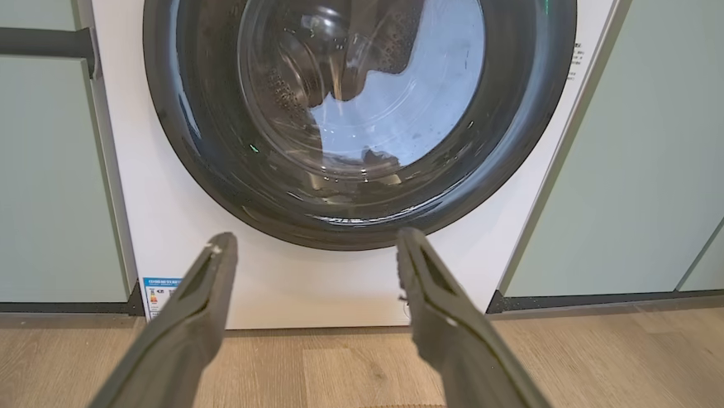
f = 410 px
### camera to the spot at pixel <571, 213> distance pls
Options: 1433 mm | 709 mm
709 mm

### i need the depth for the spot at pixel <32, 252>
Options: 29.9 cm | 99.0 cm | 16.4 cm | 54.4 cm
54.4 cm

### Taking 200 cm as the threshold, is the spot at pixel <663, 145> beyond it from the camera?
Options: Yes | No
No

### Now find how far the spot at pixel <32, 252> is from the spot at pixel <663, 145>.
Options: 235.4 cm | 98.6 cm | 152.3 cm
98.6 cm

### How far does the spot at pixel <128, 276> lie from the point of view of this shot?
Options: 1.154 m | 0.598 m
0.598 m

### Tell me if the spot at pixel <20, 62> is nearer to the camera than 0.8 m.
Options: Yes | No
Yes

